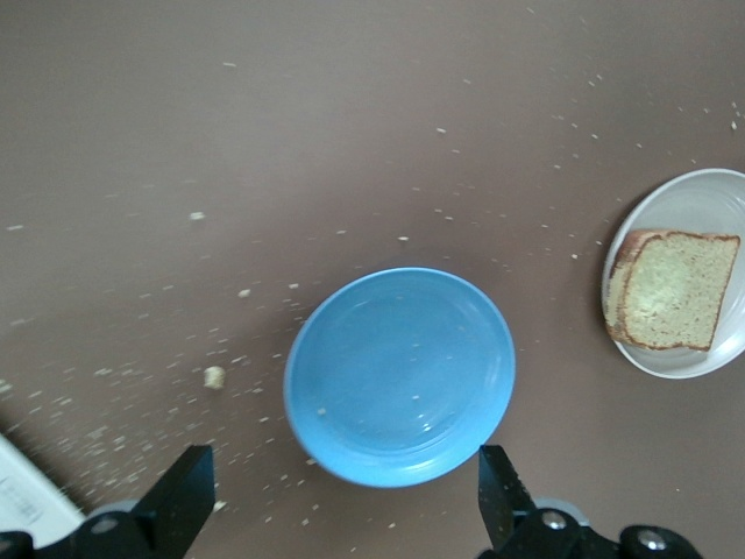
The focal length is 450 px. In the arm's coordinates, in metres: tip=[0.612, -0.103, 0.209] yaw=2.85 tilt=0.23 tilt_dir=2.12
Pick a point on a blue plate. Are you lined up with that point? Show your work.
Blue plate: at (399, 377)
Going straight down, the gripper lands at: (319, 306)
Error right in the picture ≈ 0.067 m
Error up in the picture ≈ -0.075 m
Picture right, in the arm's axes = (cos(yaw), sin(yaw)) = (cos(2.85), sin(2.85)) = (-0.958, 0.287)
Picture up, in the arm's axes = (-sin(yaw), cos(yaw)) = (-0.287, -0.958)
Move = error right × picture right + error up × picture up = 0.067 × (-0.958, 0.287) + (-0.075) × (-0.287, -0.958) = (-0.043, 0.091) m
Goal = tip + move = (0.612, -0.103) + (-0.043, 0.091) = (0.569, -0.012) m
Length of the move = √((-0.043)² + 0.091²) = 0.101 m
Lined up (within 0.02 m)? 0.101 ≥ 0.02, so no
